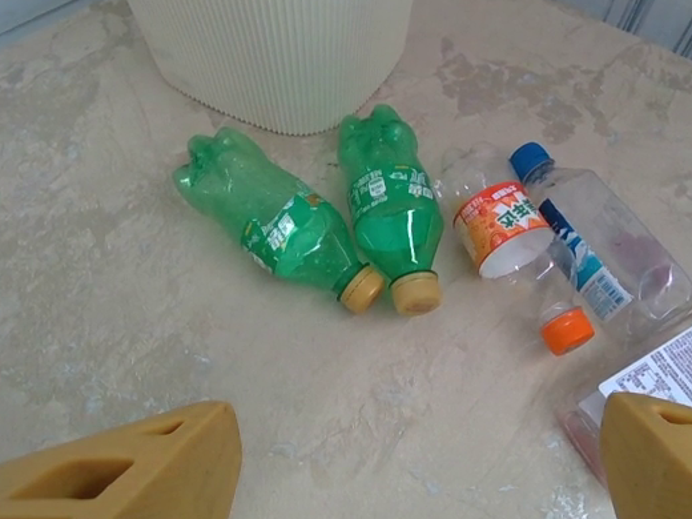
### If this image loads line by line from the bottom up, which of the blue cap at (530, 160) or the white label at (684, 374) appears on screen first?
the white label

### Would a line sliding down from the top of the photo reach the orange label at (502, 225) before the white label at (684, 374)?
yes

### Suppose the white label at (684, 374) stays put and the blue cap at (530, 160) is blown away from it. Would the blue cap at (530, 160) drift to the right in the photo?
no

### Does a push to the left in the image carry the white label at (684, 374) toward or away from the orange label at (502, 225)?
toward

### Hit the blue cap at (530, 160) from its left side, as seen in the image: would it move toward the picture's middle?
no

